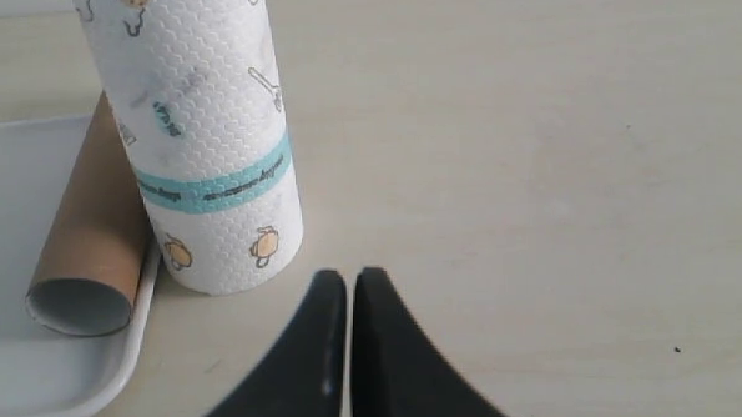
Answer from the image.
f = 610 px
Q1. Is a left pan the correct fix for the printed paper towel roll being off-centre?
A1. Yes.

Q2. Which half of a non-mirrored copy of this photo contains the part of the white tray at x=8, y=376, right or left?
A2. Left.

